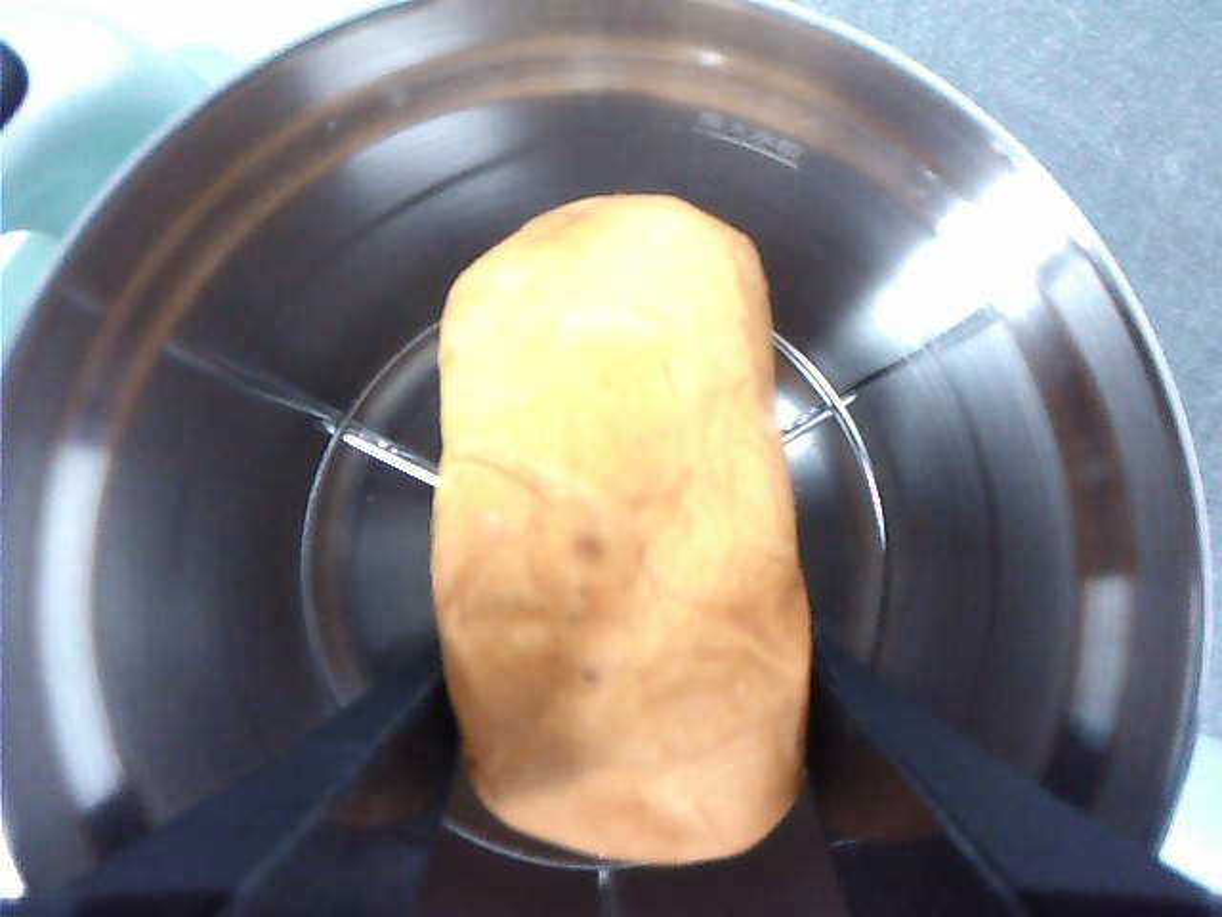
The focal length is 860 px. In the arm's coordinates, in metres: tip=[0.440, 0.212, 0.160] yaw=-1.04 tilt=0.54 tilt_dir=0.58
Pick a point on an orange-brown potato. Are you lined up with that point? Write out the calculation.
Orange-brown potato: at (613, 516)
Where the gripper would land: (632, 662)
Gap right in the picture ≈ -0.002 m
Gap up in the picture ≈ 0.018 m
Picture right, in the arm's axes = (cos(yaw), sin(yaw)) = (cos(-1.04), sin(-1.04)) = (0.506, -0.862)
Picture up, in the arm's axes = (-sin(yaw), cos(yaw)) = (0.862, 0.506)
Move = gap right × picture right + gap up × picture up = -0.002 × (0.506, -0.862) + 0.018 × (0.862, 0.506) = (0.015, 0.011) m
New position = tip + move = (0.440, 0.212) + (0.015, 0.011) = (0.455, 0.223) m
Length of the move = √(0.015² + 0.011²) = 0.019 m
Lined up (within 0.02 m)? 0.019 < 0.02, so yes
